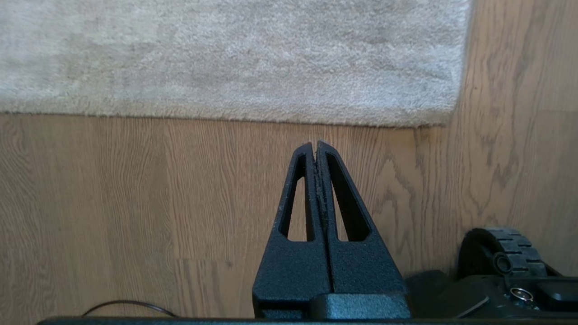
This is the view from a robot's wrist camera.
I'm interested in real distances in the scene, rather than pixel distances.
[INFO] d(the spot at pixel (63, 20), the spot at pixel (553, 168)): 0.865 m.
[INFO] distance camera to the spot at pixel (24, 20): 0.469 m.
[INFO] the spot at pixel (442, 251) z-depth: 0.563 m.
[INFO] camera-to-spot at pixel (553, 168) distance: 0.512 m.
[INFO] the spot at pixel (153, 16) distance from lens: 0.461 m.
